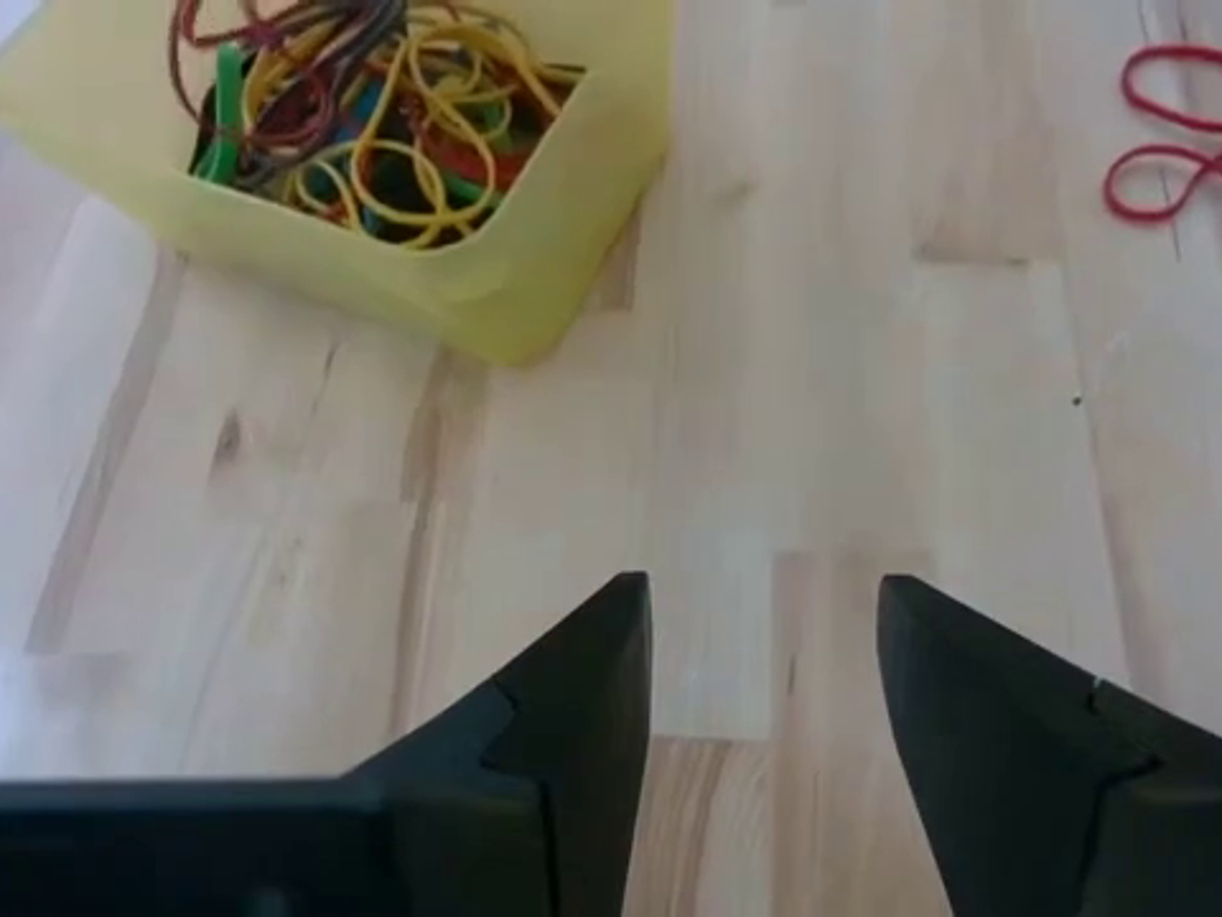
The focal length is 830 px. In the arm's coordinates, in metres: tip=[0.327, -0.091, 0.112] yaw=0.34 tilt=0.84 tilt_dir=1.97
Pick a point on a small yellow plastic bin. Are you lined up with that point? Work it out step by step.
Small yellow plastic bin: at (70, 87)
Going straight down, the gripper lands at: (766, 746)
Offset right in the picture ≈ -0.237 m
Offset up in the picture ≈ 0.221 m
Picture right, in the arm's axes = (cos(yaw), sin(yaw)) = (cos(0.34), sin(0.34)) = (0.943, 0.333)
Picture up, in the arm's axes = (-sin(yaw), cos(yaw)) = (-0.333, 0.943)
Move = offset right × picture right + offset up × picture up = -0.237 × (0.943, 0.333) + 0.221 × (-0.333, 0.943) = (-0.297, 0.129) m
New position = tip + move = (0.327, -0.091) + (-0.297, 0.129) = (0.030, 0.038) m
Distance to move = √((-0.297)² + 0.129²) = 0.324 m
Lined up (within 0.02 m)? 0.324 ≥ 0.02, so no
